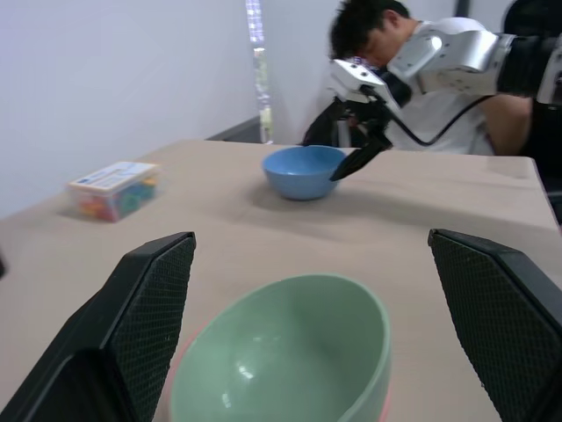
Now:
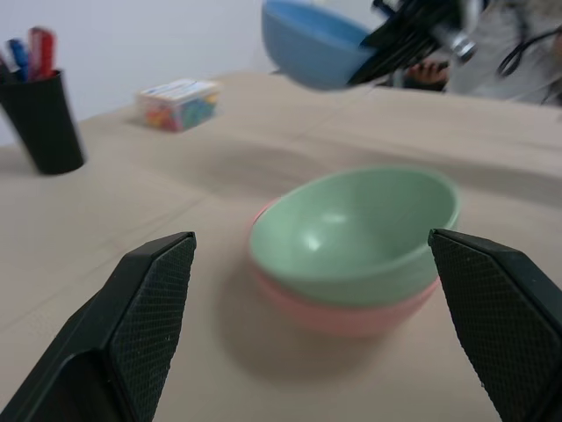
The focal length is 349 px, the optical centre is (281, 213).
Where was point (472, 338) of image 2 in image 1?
on the gripper
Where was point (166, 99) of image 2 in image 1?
[99, 189]
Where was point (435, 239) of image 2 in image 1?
on the gripper
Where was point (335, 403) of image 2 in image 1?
out of view
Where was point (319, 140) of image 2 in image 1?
[264, 216]
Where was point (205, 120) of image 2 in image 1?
[145, 204]
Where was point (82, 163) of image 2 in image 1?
[4, 272]
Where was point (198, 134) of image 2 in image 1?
[136, 222]
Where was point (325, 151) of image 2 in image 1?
[270, 230]
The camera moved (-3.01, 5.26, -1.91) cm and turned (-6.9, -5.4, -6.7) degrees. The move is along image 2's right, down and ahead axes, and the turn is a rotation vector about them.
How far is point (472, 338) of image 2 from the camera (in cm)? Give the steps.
Same point in image 1: it moves with the camera, so can't triangulate
Depth ≈ 7.9 cm
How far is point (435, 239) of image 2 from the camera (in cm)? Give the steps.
Same point in image 1: it moves with the camera, so can't triangulate
Depth ≈ 10.3 cm
